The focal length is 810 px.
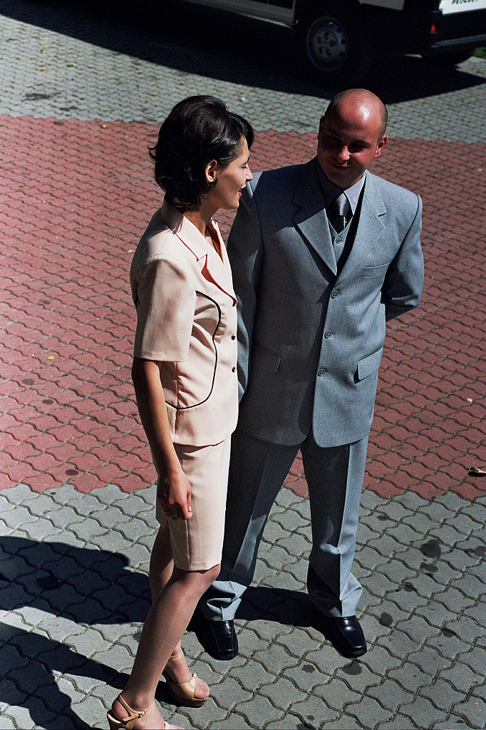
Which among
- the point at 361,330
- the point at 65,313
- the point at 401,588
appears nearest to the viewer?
the point at 361,330

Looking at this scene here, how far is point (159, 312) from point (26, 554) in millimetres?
1883

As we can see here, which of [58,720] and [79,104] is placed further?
[79,104]

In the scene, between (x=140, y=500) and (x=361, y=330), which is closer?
(x=361, y=330)

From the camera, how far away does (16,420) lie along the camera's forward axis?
4.54 metres

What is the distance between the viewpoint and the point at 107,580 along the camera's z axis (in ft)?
11.8

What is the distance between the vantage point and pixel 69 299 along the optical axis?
5.66 meters

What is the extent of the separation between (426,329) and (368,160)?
3.36 m

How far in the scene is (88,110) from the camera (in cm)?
891

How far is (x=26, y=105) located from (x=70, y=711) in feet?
24.1

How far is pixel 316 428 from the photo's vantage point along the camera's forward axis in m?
2.98

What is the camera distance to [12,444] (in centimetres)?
438

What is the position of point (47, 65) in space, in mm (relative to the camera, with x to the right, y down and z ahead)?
(-2436, -3732, 10094)

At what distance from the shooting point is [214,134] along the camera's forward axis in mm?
2275

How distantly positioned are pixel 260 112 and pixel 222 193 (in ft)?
24.2

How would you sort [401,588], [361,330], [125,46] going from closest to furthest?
[361,330], [401,588], [125,46]

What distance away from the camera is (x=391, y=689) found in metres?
3.24

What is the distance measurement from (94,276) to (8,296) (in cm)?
66

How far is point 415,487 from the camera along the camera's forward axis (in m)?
4.43

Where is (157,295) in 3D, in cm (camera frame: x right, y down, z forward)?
(-24, -20, 229)

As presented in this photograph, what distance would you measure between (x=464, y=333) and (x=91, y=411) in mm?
2781

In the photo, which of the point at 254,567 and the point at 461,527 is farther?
the point at 461,527

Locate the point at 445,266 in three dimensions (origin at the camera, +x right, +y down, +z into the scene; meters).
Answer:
(1.67, -0.81, 6.69)
